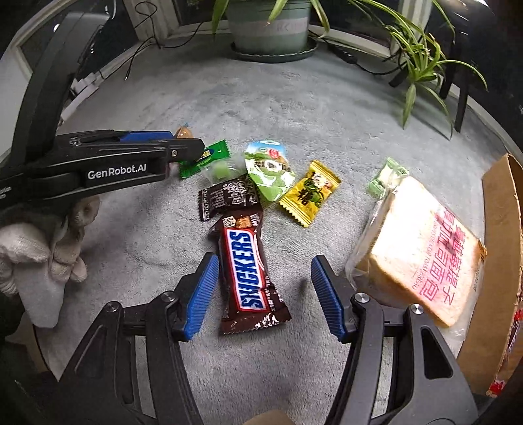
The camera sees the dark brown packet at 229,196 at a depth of 5.8 inches.
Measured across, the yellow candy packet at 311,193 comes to 1.0 inches.
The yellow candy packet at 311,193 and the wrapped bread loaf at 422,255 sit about 3.6 inches from each other.
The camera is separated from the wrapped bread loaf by 3.7 inches.
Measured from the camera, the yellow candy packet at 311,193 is 5.7 inches away.
